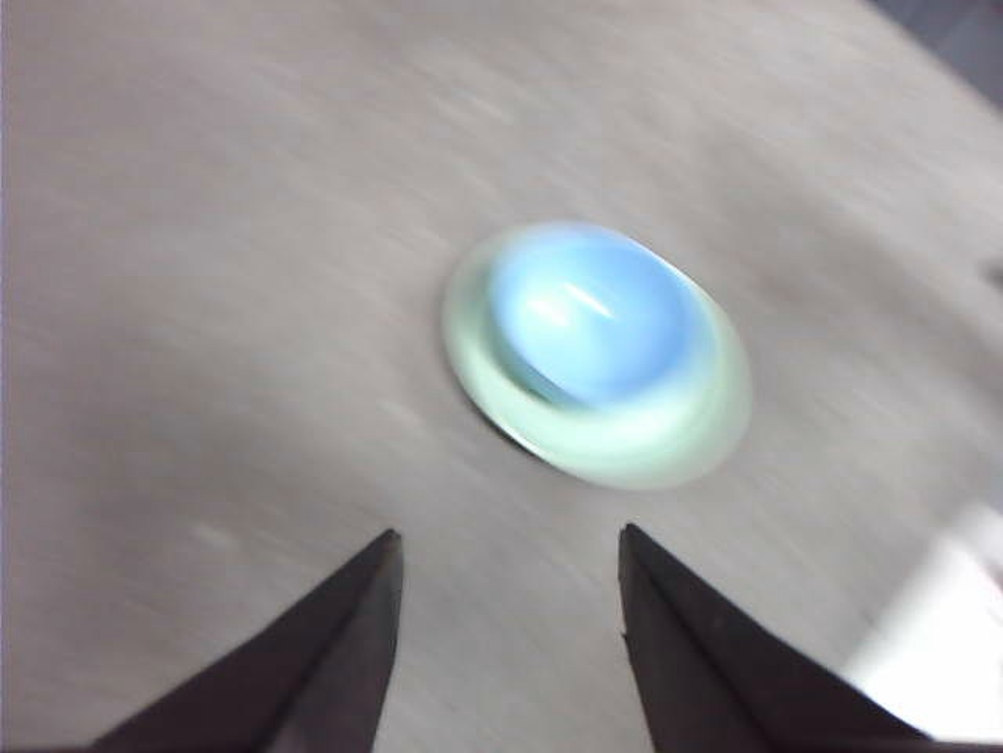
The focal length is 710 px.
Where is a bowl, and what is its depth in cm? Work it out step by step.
Location: (594, 322)
Edge pixels: (491, 314), (698, 314)
Span in pixels = 698 - 491 = 207 px
Physical span: about 14.2 cm
Depth = focal length * physical span / span in pixels = 710 * 14.2 / 207 = 48.7 cm
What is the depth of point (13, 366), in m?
0.409
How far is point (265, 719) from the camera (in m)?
0.071
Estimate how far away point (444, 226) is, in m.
0.540
